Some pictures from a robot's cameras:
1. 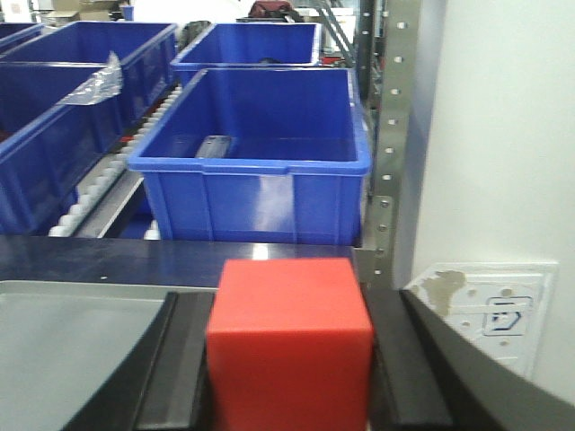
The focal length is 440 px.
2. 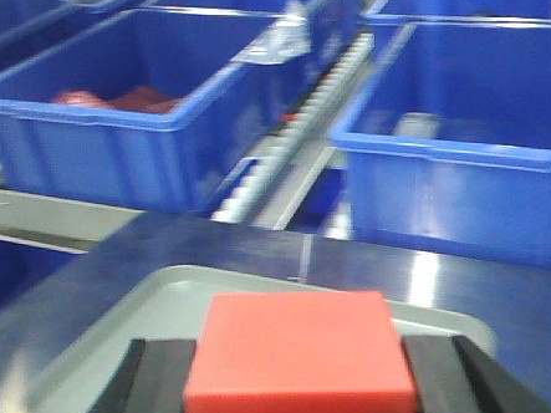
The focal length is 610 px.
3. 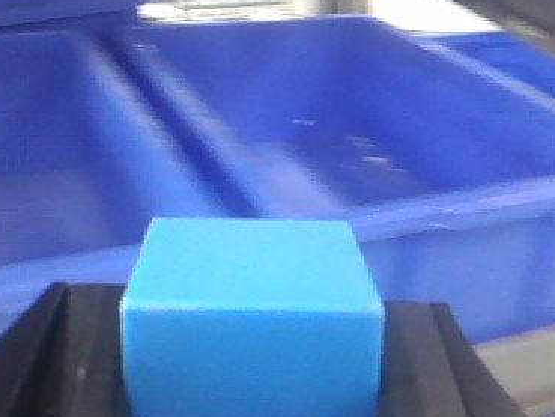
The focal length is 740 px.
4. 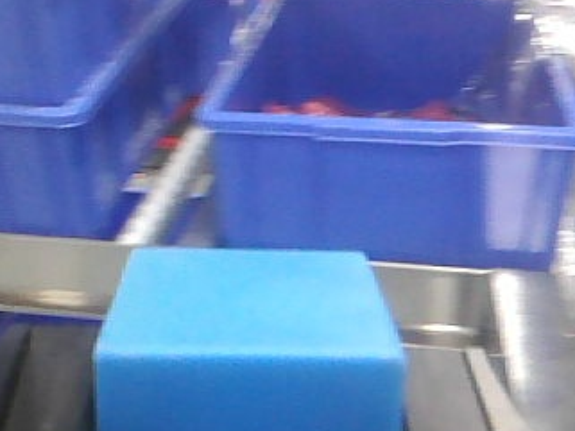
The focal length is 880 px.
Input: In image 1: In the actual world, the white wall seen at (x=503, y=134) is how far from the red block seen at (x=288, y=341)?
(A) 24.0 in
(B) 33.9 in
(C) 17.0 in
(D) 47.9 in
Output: (B)
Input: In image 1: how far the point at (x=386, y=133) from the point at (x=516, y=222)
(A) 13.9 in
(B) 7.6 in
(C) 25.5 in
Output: (A)
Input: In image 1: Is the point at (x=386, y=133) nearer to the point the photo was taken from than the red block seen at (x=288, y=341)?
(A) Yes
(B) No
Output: (B)
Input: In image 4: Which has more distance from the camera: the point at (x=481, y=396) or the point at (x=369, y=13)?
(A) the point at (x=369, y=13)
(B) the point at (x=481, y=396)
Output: (A)
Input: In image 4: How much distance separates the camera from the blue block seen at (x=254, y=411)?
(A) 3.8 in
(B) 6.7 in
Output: (A)
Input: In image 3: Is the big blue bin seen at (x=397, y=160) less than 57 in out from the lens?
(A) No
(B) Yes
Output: (B)
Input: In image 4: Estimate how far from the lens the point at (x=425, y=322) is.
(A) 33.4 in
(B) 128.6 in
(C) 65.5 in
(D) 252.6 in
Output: (A)
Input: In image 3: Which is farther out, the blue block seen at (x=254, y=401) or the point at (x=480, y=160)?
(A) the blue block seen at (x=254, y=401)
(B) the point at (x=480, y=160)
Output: (B)
